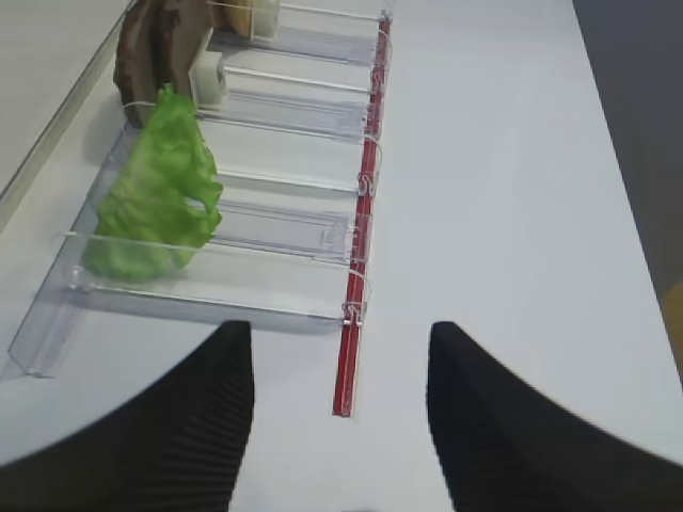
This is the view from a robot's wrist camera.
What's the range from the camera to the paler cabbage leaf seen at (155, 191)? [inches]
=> About 11.6 in.
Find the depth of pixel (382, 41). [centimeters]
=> I'd say 50.3 cm.
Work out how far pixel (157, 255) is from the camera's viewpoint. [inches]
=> I'd say 12.1 in.
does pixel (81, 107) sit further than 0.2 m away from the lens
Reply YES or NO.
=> YES
